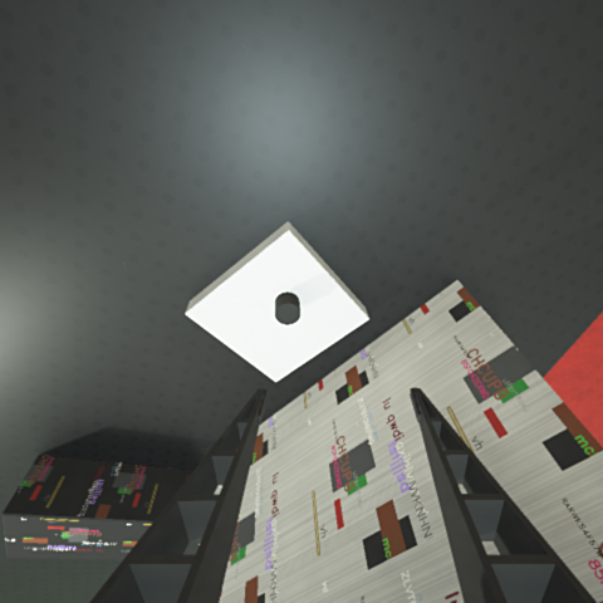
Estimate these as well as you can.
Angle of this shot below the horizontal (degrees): 57
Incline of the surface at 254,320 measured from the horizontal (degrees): 0
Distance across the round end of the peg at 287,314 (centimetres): 1.3
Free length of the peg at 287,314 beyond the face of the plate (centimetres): 1.1
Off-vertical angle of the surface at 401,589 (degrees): 0
